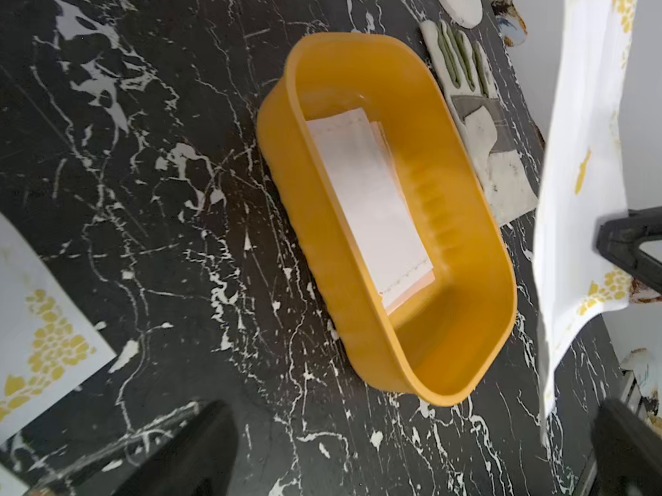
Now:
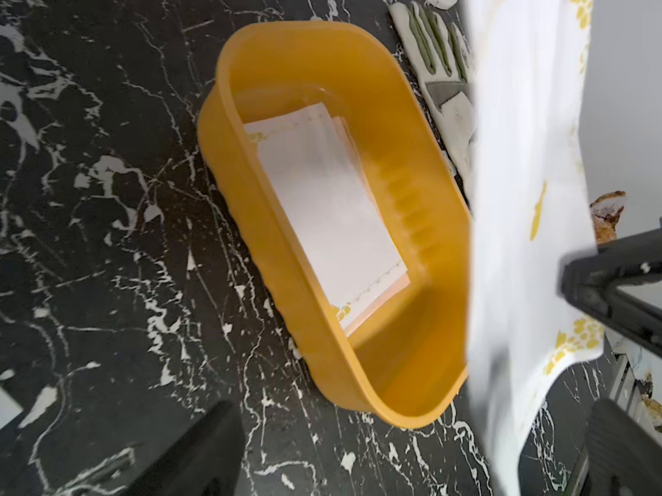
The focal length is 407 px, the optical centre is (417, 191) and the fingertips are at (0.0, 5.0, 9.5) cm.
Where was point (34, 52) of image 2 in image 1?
[126, 49]
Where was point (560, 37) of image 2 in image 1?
[607, 39]
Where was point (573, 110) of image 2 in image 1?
[614, 97]
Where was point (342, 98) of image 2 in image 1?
[378, 105]
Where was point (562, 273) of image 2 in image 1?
[598, 232]
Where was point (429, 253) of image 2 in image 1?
[452, 253]
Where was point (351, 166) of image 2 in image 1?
[385, 167]
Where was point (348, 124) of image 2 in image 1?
[384, 129]
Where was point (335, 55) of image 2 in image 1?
[377, 64]
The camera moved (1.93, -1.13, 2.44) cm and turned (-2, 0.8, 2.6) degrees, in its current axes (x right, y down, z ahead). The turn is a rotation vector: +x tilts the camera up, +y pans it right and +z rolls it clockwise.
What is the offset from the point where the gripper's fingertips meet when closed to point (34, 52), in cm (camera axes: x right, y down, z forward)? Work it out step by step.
In image 1: (126, 49)
Lens distortion: small
Without the rotation = (126, 49) rotated by (2, -0.8, -2.6) degrees = (107, 45)
Disparity in x = 107 − 34 = 73 px
Pixels from centre = 107 − 417 = -310 px
Depth = (focal length × move right − pixels from centre × move ahead) / disparity = (407 × 1.93 − (-310) × 2.44) / 73 = (785.51 − (-756.4)) / 73 = 1541.91 / 73 = 21.1 cm
Right of the camera ≈ -19.9 cm
Down from the camera ≈ -6.8 cm
Offset = (right, down, depth) − fingertips = (-19.9, -6.8, 21.1) − (0.0, 5.0, 9.5) = (-19.9, -11.8, 11.6) cm
Between the fingers? no
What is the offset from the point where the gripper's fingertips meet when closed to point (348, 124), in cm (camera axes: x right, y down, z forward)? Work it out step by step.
In image 1: (384, 129)
Lens distortion: small
Without the rotation = (384, 129) rotated by (2, -0.8, -2.6) degrees = (375, 116)
Disparity in x = 375 − 348 = 27 px
Pixels from centre = 375 − 417 = -42 px
Depth = (focal length × move right − pixels from centre × move ahead) / disparity = (407 × 1.93 − (-42) × 2.44) / 27 = (785.51 − (-102.48)) / 27 = 887.99 / 27 = 32.9 cm
Right of the camera ≈ -5.6 cm
Down from the camera ≈ -5.1 cm
Offset = (right, down, depth) − fingertips = (-5.6, -5.1, 32.9) − (0.0, 5.0, 9.5) = (-5.6, -10.1, 23.4) cm
Between the fingers? no
